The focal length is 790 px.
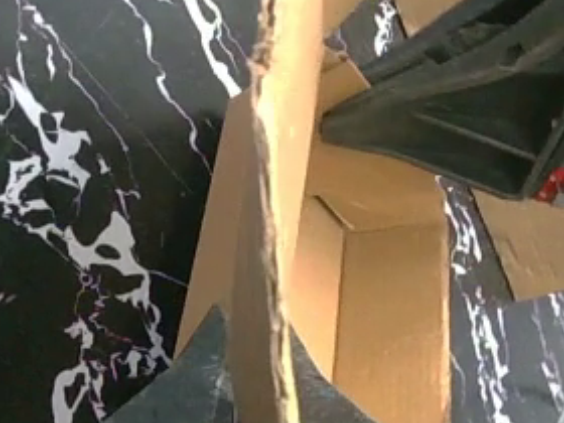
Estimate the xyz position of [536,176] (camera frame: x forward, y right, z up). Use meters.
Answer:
(0.289, 0.092, 0.013)

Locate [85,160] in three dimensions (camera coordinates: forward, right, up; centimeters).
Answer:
(25.2, -6.3, 1.6)

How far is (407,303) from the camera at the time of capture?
305 millimetres

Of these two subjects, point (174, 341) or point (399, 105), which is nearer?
point (174, 341)

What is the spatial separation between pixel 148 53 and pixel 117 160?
0.159 ft

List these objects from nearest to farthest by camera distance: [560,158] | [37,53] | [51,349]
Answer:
1. [51,349]
2. [37,53]
3. [560,158]

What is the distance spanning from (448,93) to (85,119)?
0.409 feet

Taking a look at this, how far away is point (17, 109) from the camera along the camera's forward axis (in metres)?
0.235

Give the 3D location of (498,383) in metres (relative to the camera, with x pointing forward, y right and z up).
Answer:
(0.464, 0.127, -0.101)

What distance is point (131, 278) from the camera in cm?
25.5

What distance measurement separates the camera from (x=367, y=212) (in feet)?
1.073

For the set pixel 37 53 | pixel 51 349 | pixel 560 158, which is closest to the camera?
pixel 51 349

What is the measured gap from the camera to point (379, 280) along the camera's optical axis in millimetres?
316

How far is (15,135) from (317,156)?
0.404ft

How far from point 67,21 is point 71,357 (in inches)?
4.36

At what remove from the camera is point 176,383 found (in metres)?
0.103

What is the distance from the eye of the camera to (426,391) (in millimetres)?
281

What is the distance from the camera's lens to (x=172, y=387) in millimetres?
101

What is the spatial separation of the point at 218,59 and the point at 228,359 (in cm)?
22.6

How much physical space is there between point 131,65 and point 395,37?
22.9 cm

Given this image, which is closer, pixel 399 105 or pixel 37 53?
pixel 37 53

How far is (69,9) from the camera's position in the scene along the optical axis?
0.862 ft

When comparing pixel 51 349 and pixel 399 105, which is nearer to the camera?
pixel 51 349
